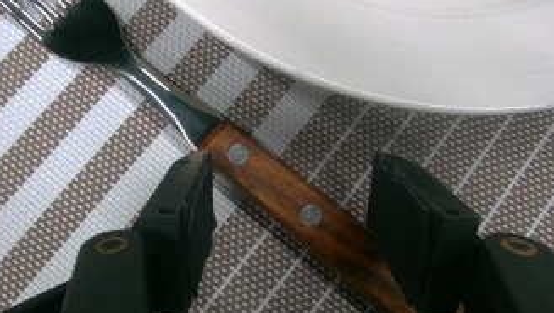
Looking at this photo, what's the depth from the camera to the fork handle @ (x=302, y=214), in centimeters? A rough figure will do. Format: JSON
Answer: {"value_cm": 10}
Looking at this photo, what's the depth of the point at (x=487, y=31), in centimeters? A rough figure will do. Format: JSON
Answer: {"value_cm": 10}
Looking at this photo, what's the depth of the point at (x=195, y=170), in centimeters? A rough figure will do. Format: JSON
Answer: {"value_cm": 8}
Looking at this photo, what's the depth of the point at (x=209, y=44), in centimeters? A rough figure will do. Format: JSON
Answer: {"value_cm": 12}
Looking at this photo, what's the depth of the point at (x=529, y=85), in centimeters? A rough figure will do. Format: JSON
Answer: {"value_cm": 9}
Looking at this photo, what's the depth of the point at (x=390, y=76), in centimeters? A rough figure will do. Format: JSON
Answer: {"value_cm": 9}
